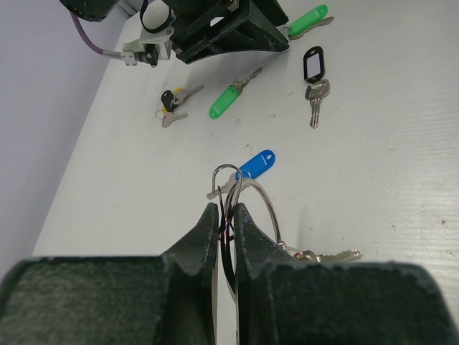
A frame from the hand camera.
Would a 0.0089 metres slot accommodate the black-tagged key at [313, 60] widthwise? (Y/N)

N

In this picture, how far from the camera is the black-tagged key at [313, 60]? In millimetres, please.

297 millimetres

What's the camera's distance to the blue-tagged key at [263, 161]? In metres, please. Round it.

0.29 metres

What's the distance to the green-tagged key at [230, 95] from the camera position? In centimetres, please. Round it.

36 centimetres

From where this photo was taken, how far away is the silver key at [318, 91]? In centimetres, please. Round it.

28 centimetres

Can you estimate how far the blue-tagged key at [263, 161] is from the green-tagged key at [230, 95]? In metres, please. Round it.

0.12 metres

